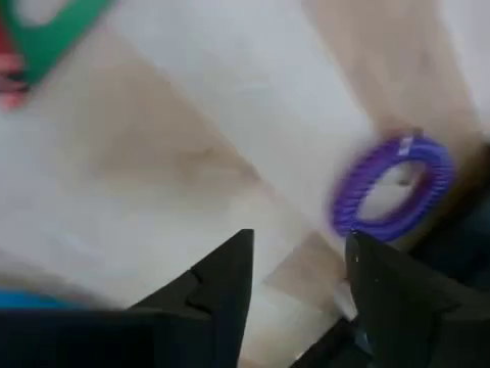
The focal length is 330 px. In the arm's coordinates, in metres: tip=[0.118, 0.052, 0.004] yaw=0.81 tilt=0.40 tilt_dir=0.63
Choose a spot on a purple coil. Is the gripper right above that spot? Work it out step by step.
Purple coil: at (424, 151)
Where the gripper would land: (277, 214)
Offset right in the picture ≈ 0.060 m
Offset up in the picture ≈ 0.020 m
Picture right, in the arm's axes = (cos(yaw), sin(yaw)) = (cos(0.81), sin(0.81)) = (0.689, 0.724)
Picture up, in the arm's axes = (-sin(yaw), cos(yaw)) = (-0.724, 0.689)
Move = offset right · picture right + offset up · picture up = 0.060 · (0.689, 0.724) + 0.020 · (-0.724, 0.689) = (0.027, 0.057) m
Target = tip + move = (0.118, 0.052) + (0.027, 0.057) = (0.145, 0.109) m
Length of the move = √(0.027² + 0.057²) = 0.063 m
Lined up (within 0.02 m)? 0.063 ≥ 0.02, so no
